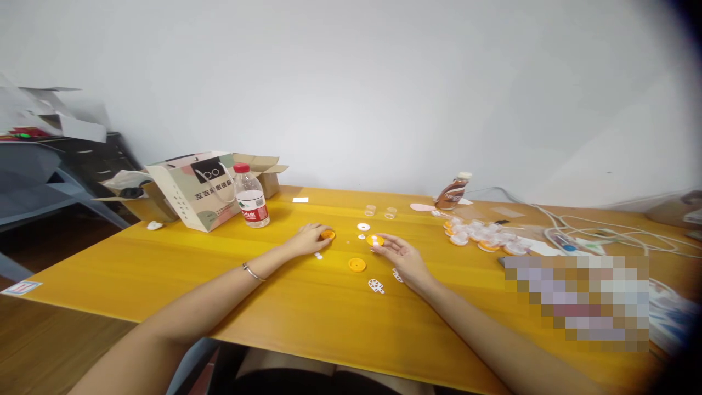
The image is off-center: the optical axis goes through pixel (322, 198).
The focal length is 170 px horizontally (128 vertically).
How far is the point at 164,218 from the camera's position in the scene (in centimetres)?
49.3

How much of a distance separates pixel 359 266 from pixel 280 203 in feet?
1.217

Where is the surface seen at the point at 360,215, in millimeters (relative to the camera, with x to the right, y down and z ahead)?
(120, 71, 547)

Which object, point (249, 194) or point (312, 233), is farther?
point (249, 194)

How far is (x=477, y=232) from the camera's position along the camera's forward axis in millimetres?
438

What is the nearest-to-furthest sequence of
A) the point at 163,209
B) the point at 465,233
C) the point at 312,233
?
1. the point at 312,233
2. the point at 465,233
3. the point at 163,209

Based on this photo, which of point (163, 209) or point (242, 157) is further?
point (242, 157)

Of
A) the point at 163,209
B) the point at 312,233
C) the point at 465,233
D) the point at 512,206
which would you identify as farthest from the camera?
the point at 512,206

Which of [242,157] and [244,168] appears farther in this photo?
[242,157]

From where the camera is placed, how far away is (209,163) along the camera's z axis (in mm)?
407

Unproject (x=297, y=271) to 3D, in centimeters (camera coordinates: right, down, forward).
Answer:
(-5.1, 19.3, 34.3)

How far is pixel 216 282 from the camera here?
26.2 cm

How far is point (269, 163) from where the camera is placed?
65.4 centimetres

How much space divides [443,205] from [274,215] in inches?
21.81

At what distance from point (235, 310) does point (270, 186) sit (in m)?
0.457

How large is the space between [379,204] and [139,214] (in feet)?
2.348

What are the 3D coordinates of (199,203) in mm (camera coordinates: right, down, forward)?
(-290, 16, 407)

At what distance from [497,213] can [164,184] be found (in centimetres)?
94.6

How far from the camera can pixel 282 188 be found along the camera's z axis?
731 millimetres

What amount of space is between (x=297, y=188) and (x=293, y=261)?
1.423ft

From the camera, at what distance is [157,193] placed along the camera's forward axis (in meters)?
0.442

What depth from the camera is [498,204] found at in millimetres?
630

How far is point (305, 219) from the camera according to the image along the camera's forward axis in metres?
0.517
